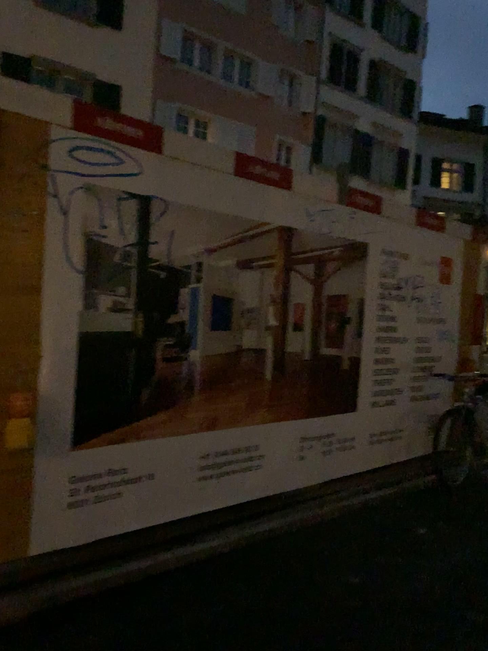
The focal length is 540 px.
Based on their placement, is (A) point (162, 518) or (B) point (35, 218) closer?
(B) point (35, 218)

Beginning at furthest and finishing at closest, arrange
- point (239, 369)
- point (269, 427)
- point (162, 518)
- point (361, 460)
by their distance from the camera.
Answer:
point (361, 460)
point (269, 427)
point (239, 369)
point (162, 518)

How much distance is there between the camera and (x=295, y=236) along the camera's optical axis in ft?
11.8

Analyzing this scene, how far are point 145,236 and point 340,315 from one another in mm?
1711

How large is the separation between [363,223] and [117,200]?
1967 millimetres

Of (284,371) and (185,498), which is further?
(284,371)

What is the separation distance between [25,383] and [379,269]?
9.03 ft

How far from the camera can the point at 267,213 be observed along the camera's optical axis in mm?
3354

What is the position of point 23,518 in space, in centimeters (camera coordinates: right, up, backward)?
(-101, -92, -248)

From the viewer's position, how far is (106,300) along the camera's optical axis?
107 inches

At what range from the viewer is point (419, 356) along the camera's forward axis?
4.67 meters

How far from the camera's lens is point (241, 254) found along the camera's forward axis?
10.9 feet

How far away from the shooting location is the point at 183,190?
295 cm

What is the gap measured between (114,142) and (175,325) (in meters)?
1.00

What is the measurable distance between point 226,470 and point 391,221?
7.39 feet

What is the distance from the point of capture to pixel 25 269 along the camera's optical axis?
2455 mm

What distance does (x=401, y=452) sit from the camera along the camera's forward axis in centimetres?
468

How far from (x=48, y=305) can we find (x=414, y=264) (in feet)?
10.2

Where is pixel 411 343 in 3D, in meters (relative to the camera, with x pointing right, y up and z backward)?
(1.44, -0.21, -4.60)

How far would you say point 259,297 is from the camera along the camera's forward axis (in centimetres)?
339

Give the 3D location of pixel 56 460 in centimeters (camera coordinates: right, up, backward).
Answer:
(-89, -68, -257)

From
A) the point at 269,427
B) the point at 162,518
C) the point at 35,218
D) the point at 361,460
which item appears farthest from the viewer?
the point at 361,460

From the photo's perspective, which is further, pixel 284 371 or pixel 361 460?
pixel 361 460
